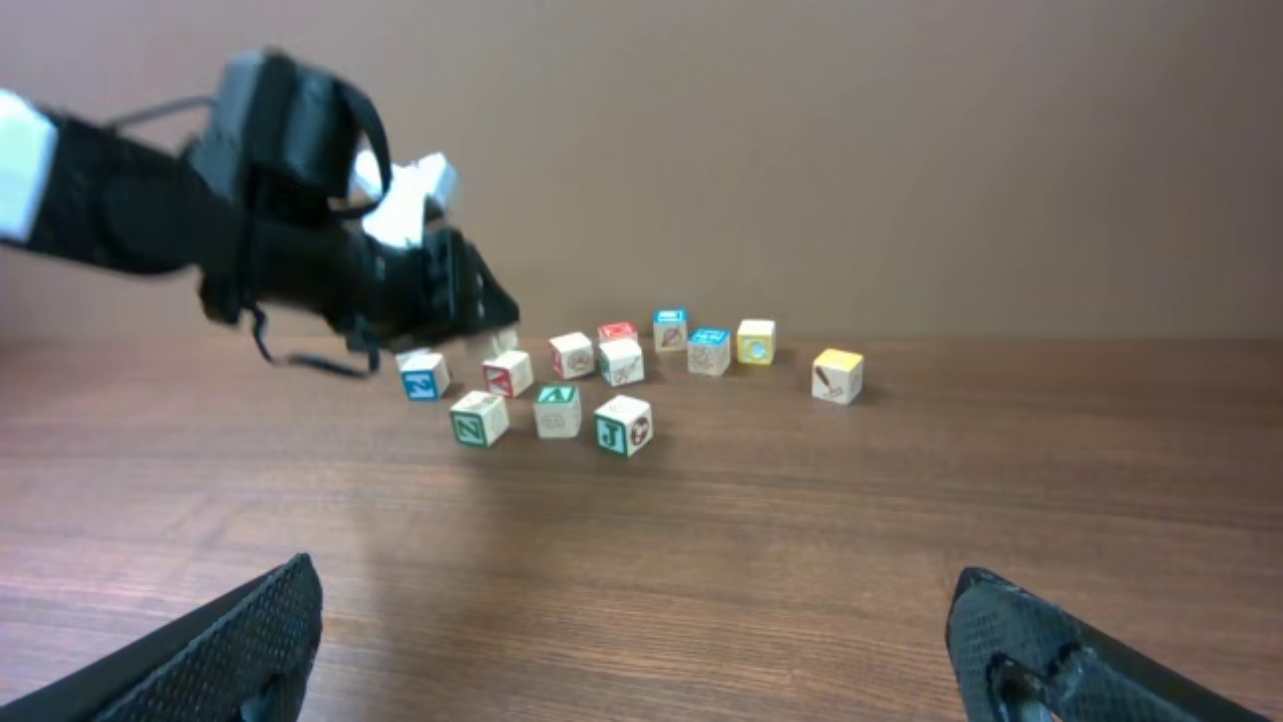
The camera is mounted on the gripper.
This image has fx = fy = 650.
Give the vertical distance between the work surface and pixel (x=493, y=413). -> around 2.2 centimetres
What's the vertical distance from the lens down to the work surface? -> around 26.0 centimetres
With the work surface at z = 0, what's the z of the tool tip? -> around 18.8 centimetres
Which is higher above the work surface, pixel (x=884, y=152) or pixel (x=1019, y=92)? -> pixel (x=1019, y=92)
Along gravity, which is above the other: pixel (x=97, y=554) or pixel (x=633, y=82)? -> pixel (x=633, y=82)
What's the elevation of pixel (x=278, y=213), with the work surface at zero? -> around 20.1 centimetres
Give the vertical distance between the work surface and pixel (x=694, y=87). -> around 22.8 centimetres
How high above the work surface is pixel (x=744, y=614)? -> around 0.0 centimetres
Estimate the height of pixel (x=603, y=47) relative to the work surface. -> around 26.5 centimetres
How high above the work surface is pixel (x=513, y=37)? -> around 27.9 centimetres
